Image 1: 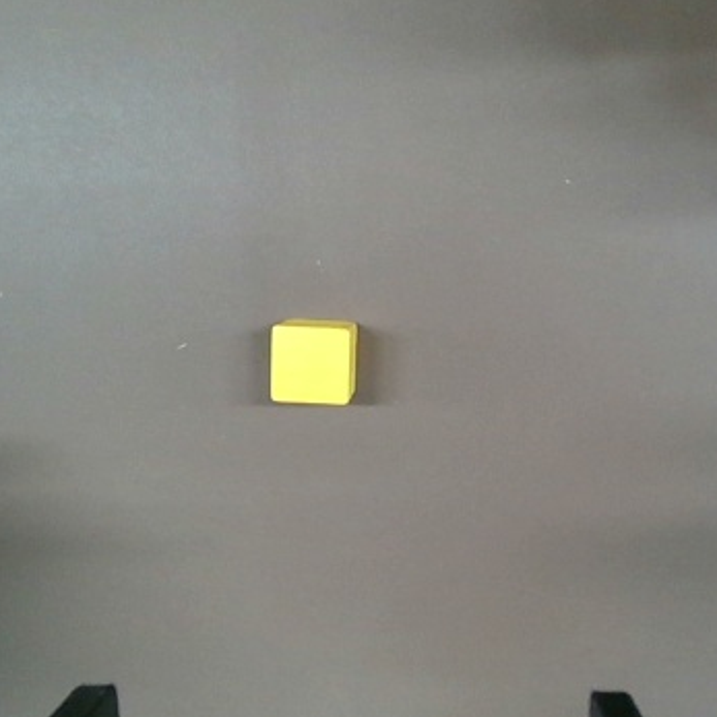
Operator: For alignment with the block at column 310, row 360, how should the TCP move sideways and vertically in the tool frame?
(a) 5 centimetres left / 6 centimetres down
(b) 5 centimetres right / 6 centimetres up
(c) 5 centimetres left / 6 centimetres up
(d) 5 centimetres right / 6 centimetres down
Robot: c
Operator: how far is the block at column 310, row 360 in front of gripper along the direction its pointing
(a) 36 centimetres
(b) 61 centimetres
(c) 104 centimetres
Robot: a
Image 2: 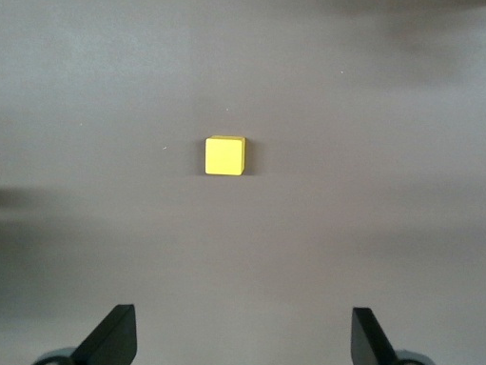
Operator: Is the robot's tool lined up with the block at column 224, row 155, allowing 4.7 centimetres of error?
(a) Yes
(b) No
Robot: b
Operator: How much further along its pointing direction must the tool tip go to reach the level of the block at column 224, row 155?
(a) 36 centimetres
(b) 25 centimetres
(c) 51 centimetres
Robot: a
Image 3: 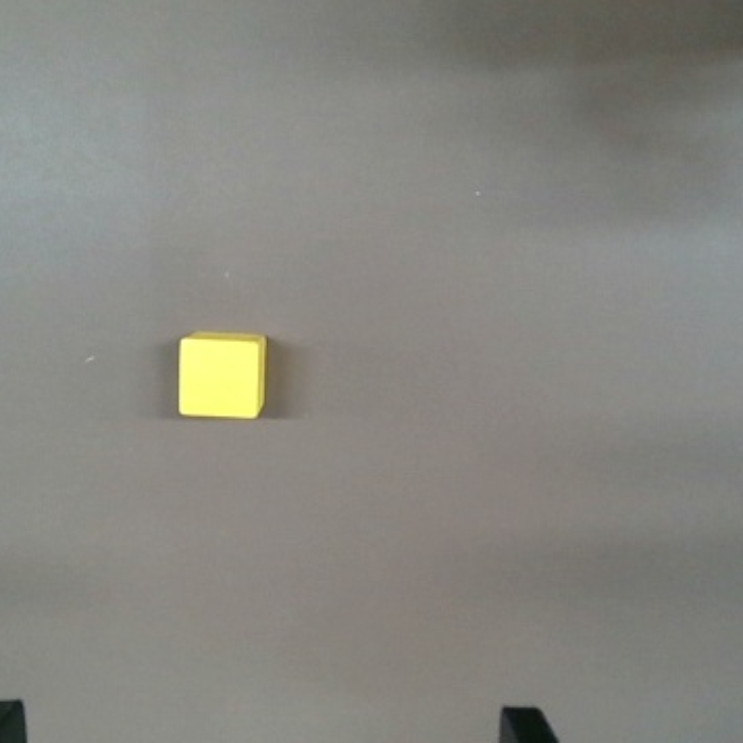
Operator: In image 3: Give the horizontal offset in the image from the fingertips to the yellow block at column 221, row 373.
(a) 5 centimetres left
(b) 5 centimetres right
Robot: a
